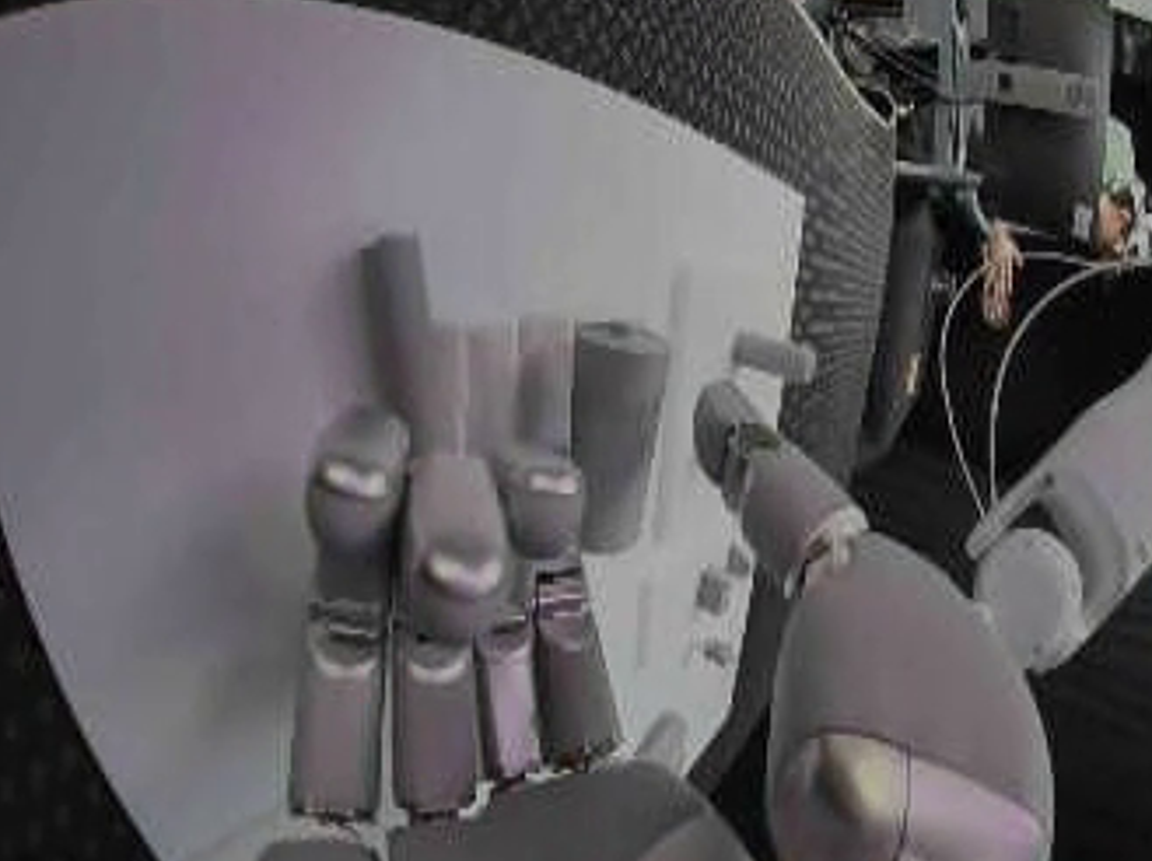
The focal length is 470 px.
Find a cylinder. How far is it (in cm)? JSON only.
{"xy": [618, 369], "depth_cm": 14.6}
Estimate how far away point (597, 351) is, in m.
0.146
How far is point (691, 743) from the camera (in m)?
0.378
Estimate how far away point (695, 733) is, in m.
0.378
